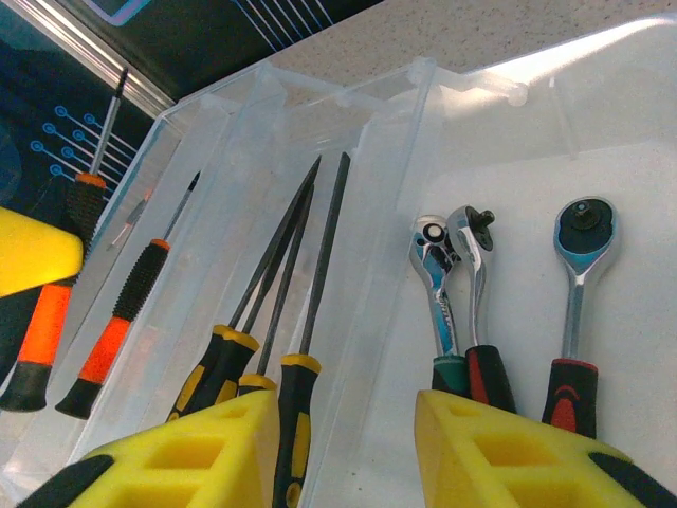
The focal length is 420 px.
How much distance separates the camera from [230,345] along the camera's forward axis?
0.20 metres

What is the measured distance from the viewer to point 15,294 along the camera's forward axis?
64.4cm

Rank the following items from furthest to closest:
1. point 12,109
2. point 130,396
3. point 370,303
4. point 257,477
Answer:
1. point 12,109
2. point 130,396
3. point 370,303
4. point 257,477

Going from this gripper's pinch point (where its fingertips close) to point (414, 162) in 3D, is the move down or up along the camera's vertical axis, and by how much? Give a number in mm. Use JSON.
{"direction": "up", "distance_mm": 76}

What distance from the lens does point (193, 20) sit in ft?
1.99

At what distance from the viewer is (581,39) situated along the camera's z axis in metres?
0.18

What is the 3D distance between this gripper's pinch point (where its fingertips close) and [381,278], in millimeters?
71

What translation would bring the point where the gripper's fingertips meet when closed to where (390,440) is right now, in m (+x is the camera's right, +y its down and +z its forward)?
(0.025, 0.061, 0.124)

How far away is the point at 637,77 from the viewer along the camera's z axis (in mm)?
184

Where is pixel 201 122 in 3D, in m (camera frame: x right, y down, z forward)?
(-0.090, -0.088, 0.268)

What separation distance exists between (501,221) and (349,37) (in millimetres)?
345

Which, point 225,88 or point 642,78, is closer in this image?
point 642,78

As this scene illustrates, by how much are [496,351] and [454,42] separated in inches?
11.01

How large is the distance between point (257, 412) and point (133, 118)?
851mm

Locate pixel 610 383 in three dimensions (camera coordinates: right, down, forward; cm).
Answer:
(11.4, 5.3, 17.2)

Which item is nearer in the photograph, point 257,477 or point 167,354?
point 257,477

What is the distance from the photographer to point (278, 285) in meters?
0.21

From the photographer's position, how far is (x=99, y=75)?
0.73 meters

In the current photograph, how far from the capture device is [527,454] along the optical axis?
0.228ft

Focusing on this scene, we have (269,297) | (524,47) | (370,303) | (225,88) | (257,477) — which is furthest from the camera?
(524,47)

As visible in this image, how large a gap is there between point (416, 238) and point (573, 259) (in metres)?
0.08

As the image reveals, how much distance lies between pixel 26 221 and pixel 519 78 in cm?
22.1

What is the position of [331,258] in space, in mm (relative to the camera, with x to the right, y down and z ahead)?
(-4, 0, 212)

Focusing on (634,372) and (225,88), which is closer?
(634,372)

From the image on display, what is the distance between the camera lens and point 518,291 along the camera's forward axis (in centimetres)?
21.4

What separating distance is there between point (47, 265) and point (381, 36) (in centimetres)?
39.7

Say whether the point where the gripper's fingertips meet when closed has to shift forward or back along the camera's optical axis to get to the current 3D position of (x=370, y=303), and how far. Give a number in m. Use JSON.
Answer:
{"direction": "forward", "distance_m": 0.059}
